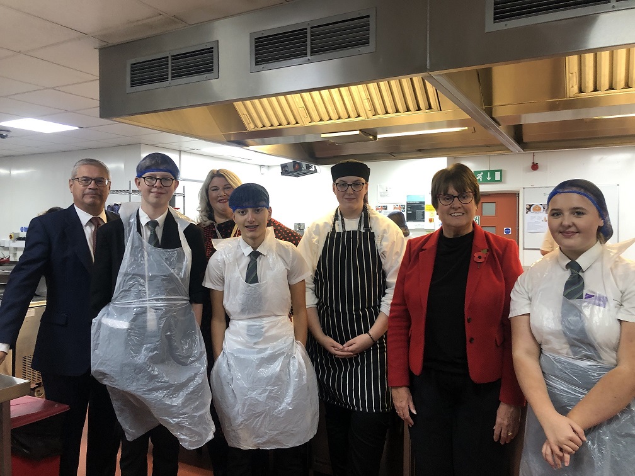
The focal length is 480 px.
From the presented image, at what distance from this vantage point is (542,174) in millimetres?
5910

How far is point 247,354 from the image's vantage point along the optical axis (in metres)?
1.94

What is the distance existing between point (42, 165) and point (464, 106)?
7.53 metres

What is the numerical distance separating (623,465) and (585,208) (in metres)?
0.70

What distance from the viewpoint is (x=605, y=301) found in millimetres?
1317

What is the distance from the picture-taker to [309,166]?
650 centimetres

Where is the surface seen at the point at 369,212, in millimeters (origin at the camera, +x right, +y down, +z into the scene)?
(234, -115, 2160)

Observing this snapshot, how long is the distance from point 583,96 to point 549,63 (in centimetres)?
20

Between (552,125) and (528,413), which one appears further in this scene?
(552,125)

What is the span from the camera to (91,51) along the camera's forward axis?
9.29ft

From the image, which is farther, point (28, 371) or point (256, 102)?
point (28, 371)

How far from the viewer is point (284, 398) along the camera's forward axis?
6.36ft

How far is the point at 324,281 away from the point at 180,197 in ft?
18.6

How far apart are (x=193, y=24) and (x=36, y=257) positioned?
133 cm

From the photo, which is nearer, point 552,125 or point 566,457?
point 566,457

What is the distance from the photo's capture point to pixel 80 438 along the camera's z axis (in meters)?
2.16

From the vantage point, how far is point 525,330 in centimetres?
147

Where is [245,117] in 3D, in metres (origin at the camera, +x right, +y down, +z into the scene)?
(-0.37, -0.62, 2.47)

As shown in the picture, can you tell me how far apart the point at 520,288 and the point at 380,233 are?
2.31ft

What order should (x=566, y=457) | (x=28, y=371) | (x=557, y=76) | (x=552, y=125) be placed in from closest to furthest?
(x=566, y=457)
(x=557, y=76)
(x=552, y=125)
(x=28, y=371)

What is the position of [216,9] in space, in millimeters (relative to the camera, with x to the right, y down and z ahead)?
(-467, -1054, 2219)

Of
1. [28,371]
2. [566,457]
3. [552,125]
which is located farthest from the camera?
[28,371]

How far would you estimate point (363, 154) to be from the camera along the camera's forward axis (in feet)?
8.82
